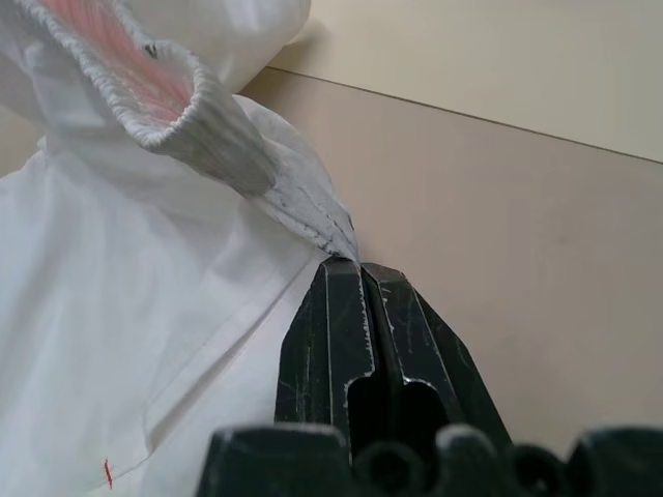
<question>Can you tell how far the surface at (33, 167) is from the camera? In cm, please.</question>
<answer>25.8 cm or so.</answer>
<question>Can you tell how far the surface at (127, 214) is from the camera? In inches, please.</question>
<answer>About 8.5 in from the camera.</answer>
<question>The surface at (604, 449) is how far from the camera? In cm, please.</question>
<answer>I'd estimate 4.6 cm.</answer>
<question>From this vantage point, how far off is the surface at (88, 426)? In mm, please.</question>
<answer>About 164 mm.</answer>
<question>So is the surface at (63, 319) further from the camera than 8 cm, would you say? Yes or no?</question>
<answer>yes</answer>
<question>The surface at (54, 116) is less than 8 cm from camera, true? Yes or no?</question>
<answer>no</answer>
